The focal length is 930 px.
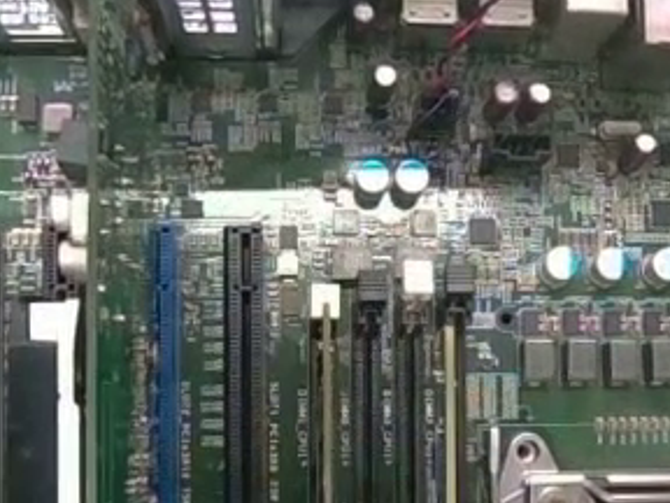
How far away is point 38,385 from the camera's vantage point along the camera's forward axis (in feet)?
0.49

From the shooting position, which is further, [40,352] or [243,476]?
[243,476]

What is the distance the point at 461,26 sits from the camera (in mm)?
222

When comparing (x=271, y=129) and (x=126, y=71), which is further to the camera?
(x=271, y=129)

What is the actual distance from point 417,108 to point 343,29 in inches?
1.07

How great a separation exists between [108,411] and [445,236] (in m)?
0.10

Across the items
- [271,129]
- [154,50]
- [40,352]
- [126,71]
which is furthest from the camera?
[271,129]

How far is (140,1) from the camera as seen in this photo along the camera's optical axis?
7.61 inches

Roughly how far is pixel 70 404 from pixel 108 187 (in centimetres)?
3.7

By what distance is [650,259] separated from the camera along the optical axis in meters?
0.22

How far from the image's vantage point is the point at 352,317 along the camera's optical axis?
0.22 meters

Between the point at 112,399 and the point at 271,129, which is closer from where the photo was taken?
the point at 112,399

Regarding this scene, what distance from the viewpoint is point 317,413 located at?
8.49 inches

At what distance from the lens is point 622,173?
23.2cm

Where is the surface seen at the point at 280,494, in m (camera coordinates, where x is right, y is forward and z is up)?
(-0.013, 0.213, -0.057)

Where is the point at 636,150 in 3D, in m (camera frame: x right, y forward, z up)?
(0.072, 0.223, 0.024)

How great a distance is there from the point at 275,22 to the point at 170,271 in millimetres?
62

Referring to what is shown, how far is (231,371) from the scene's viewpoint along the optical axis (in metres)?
0.21

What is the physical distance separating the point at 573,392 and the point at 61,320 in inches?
4.91

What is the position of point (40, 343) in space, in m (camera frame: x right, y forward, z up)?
(-0.047, 0.150, -0.015)

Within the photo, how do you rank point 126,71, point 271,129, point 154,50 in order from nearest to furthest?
1. point 126,71
2. point 154,50
3. point 271,129

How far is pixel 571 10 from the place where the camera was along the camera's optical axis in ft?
0.69

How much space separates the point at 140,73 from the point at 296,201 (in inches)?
2.01
